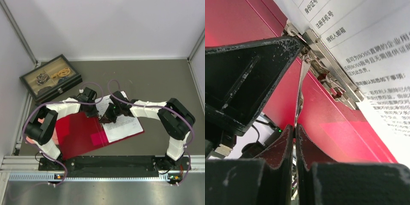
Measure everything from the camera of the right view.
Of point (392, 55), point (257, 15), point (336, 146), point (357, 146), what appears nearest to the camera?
point (392, 55)

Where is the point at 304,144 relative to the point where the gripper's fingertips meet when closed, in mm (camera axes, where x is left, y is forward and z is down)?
(-9, -54, 2)

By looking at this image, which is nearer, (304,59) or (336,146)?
(304,59)

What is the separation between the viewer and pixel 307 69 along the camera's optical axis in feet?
0.464

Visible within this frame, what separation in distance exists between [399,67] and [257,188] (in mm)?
96

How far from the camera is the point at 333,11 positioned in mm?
96

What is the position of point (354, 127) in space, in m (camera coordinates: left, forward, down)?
(-0.052, 0.186, 0.027)

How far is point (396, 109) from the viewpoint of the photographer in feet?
0.394

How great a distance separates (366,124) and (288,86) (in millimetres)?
108

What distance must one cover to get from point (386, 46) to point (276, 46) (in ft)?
0.247

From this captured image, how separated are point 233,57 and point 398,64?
0.105m

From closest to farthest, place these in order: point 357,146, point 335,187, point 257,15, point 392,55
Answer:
point 335,187 < point 392,55 < point 257,15 < point 357,146

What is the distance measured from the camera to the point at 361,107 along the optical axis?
14.7 centimetres

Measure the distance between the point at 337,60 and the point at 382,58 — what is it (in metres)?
0.033

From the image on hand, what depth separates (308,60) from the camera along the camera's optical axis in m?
0.137

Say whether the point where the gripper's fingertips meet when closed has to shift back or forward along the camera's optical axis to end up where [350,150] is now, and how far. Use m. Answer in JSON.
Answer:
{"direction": "forward", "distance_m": 0.093}

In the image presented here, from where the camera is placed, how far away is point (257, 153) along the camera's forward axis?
0.396m

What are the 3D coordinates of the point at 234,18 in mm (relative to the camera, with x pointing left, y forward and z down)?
(79, 176, -91)

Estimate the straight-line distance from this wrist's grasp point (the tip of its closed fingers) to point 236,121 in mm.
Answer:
50

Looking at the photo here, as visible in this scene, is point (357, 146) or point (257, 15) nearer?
point (257, 15)

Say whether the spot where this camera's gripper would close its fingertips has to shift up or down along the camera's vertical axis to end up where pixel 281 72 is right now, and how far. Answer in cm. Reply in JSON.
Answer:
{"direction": "up", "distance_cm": 4.5}

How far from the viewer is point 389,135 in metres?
0.150

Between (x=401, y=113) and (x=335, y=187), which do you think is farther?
(x=401, y=113)

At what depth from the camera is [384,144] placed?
17.4 centimetres

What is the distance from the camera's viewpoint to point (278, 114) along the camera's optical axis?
0.338 metres

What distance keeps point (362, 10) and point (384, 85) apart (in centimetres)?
5.0

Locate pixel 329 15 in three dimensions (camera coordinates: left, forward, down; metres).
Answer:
(-0.013, 0.099, -0.051)
